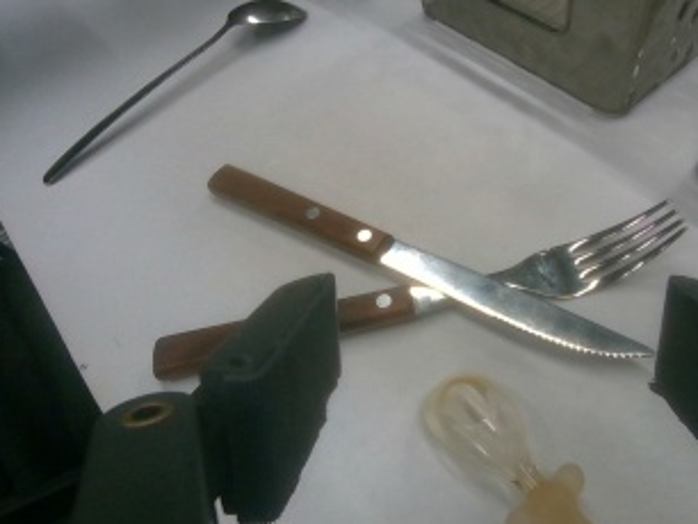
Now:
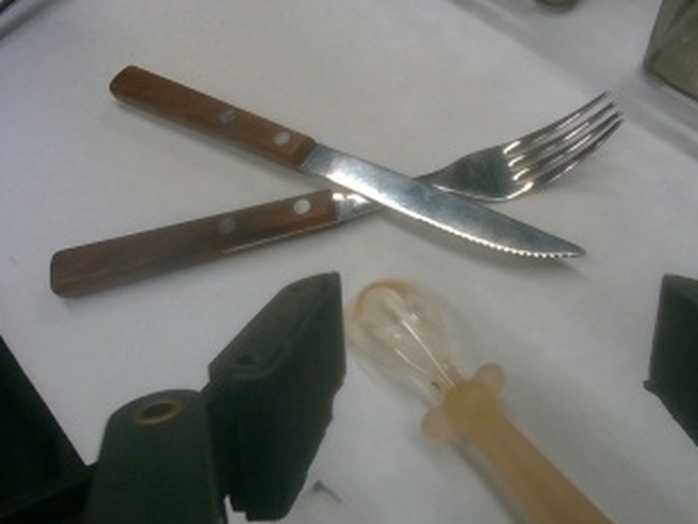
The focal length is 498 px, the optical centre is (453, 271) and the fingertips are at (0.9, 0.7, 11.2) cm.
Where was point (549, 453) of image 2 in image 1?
out of view
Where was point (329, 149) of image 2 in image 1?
[407, 245]
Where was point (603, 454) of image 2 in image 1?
out of view
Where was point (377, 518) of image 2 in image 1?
out of view
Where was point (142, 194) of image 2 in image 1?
[234, 284]
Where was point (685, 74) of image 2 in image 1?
out of view
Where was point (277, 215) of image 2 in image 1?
[359, 308]
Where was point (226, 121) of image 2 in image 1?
[313, 217]
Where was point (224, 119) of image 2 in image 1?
[310, 215]
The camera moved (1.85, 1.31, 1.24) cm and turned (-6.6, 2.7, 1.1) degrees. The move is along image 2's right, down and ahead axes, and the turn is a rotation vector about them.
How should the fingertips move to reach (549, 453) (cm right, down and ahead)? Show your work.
In image 1: out of view, so can't triangulate
Depth by eye ≈ 14.3 cm
Right of the camera = (x − centre x) × depth / focal length = (549 − 453) × 14.3 / 498 = 2.8 cm
Down from the camera = (y − centre y) × depth / focal length = (453 − 271) × 14.3 / 498 = 5.2 cm
Offset = (right, down, depth) − fingertips = (2.8, 5.2, 14.3) − (0.9, 0.7, 11.2) = (1.9, 4.5, 3.1) cm
If I closed now, would that point be between the fingertips? no
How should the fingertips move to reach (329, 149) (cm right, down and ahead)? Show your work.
In image 1: (407, 245)
Lens distortion: small
Without the rotation = (407, 245) rotated by (6.6, -2.7, -1.1) degrees = (381, 188)
Disparity in x = 381 − 329 = 52 px
Pixels from centre = 381 − 453 = -72 px
Depth = (focal length × move right − pixels from centre × move ahead) / disparity = (498 × 1.85 − (-72) × 1.24) / 52 = (921.3 − (-89.28)) / 52 = 1010.58 / 52 = 19.4 cm
Right of the camera = (x − centre x) × depth / focal length = (329 − 453) × 19.4 / 498 = -4.8 cm
Down from the camera = (y − centre y) × depth / focal length = (149 − 271) × 19.4 / 498 = -4.8 cm
Offset = (right, down, depth) − fingertips = (-4.8, -4.8, 19.4) − (0.9, 0.7, 11.2) = (-5.7, -5.5, 8.2) cm
If I closed now, would that point be between the fingertips? no
